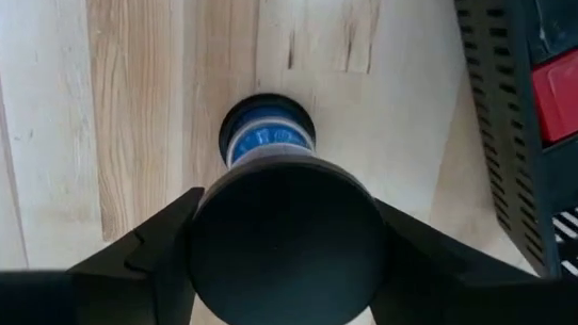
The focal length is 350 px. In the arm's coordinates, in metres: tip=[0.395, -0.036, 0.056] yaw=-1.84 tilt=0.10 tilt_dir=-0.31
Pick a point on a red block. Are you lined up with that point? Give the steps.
Red block: at (559, 75)
Where the gripper would land: (277, 203)
Offset right in the image ≈ 0.122 m
Offset up in the image ≈ 0.037 m
Image right, in the arm's axes = (cos(yaw), sin(yaw)) = (cos(-1.84), sin(-1.84)) = (-0.266, -0.964)
Image up, in the arm's axes = (-sin(yaw), cos(yaw)) = (0.964, -0.266)
Move = offset right × image right + offset up × image up = 0.122 × (-0.266, -0.964) + 0.037 × (0.964, -0.266) = (0.003, -0.127) m
Goal = tip + move = (0.395, -0.036) + (0.003, -0.127) = (0.398, -0.163) m
Distance to move = √(0.003² + (-0.127)²) = 0.127 m
Lined up (within 0.02 m)? 0.127 ≥ 0.02, so no
